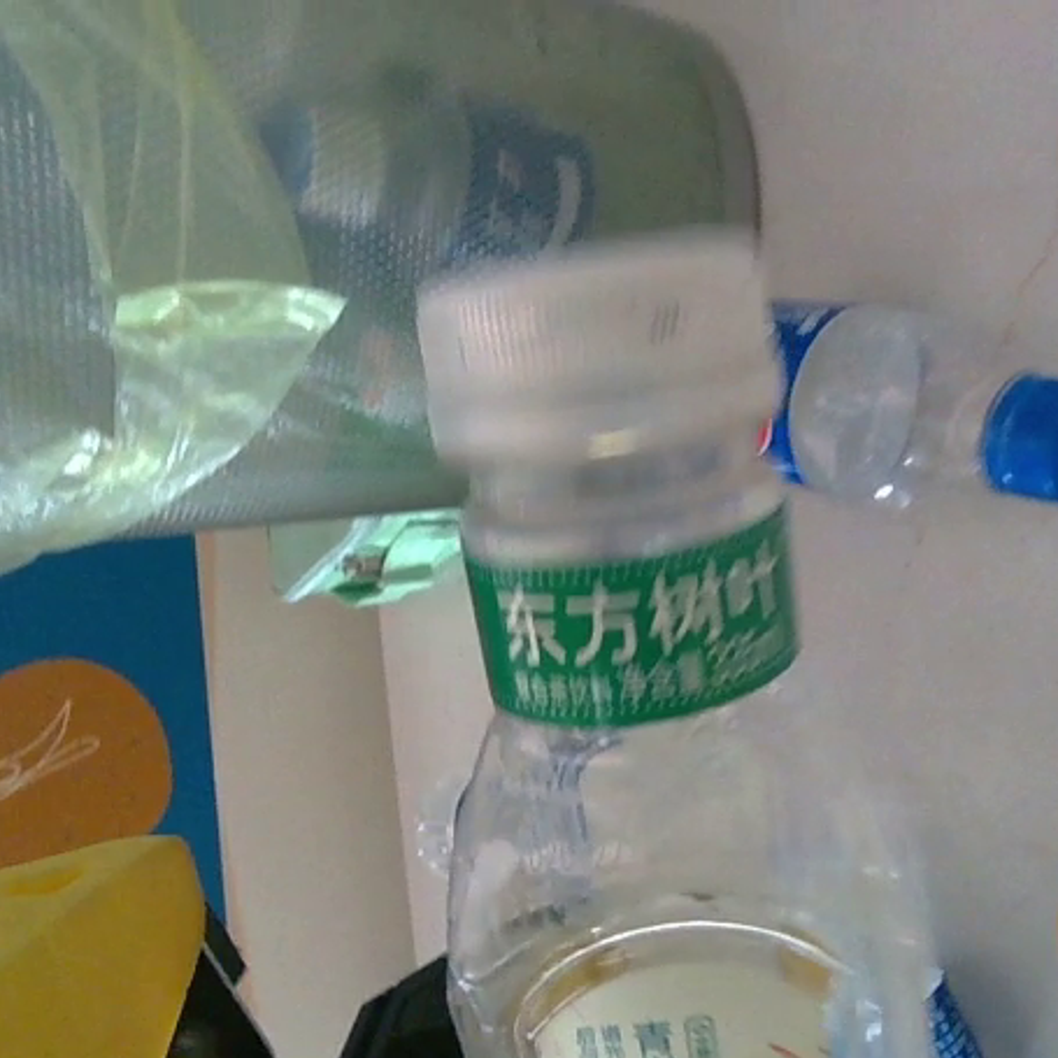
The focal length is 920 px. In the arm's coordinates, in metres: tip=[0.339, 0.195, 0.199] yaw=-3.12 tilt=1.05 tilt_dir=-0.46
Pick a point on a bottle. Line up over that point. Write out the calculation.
Bottle: at (905, 405)
Where the gripper would land: (730, 859)
Error right in the picture ~ -0.085 m (measured parallel to the ground, though from here the point appears right of the landing spot)
Error up in the picture ~ 0.067 m
Picture right, in the arm's axes = (cos(yaw), sin(yaw)) = (cos(-3.12), sin(-3.12)) = (-1.000, -0.022)
Picture up, in the arm's axes = (-sin(yaw), cos(yaw)) = (0.022, -1.000)
Move = error right * picture right + error up * picture up = -0.085 * (-1.000, -0.022) + 0.067 * (0.022, -1.000) = (0.086, -0.065) m
Goal = tip + move = (0.339, 0.195) + (0.086, -0.065) = (0.425, 0.130) m
Distance to move = sqrt(0.086**2 + (-0.065)**2) = 0.108 m
Lined up already (within 0.02 m)? 0.108 >= 0.02, so no
